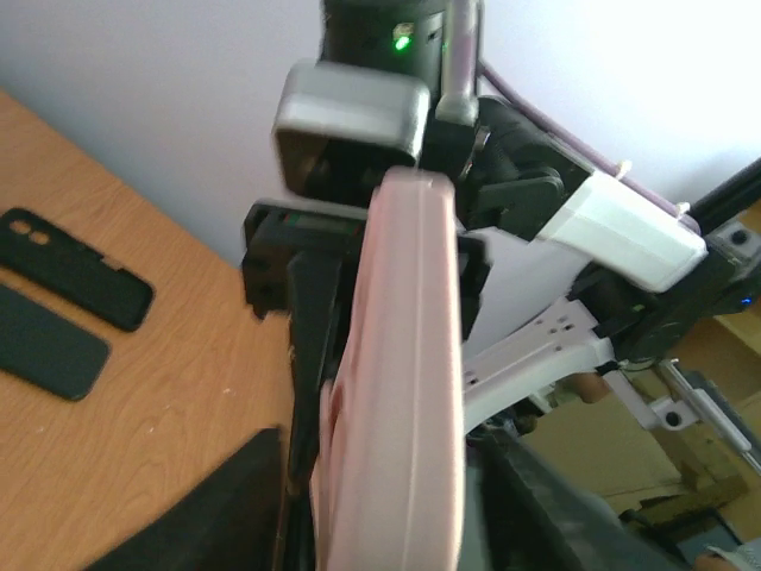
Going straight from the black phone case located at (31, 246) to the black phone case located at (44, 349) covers 114 mm.
